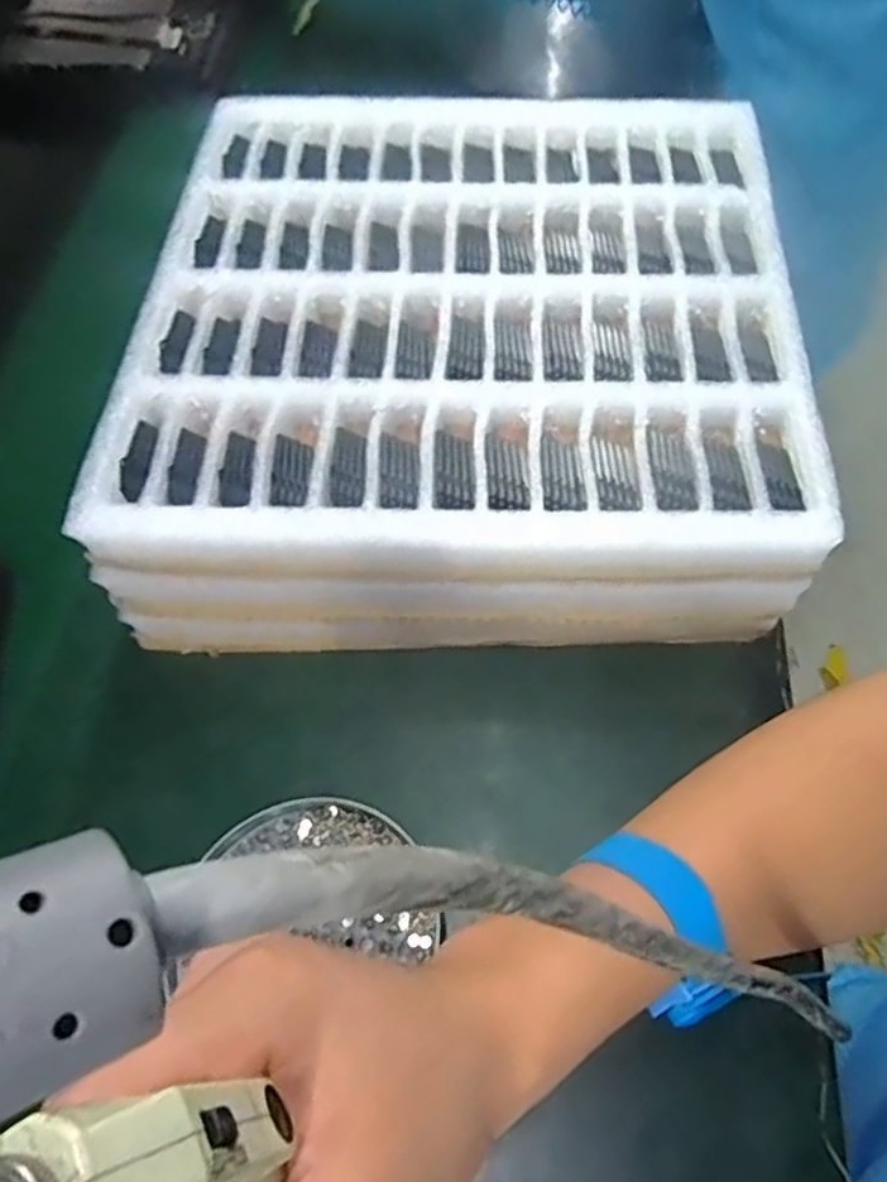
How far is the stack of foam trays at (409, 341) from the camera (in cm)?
44.7
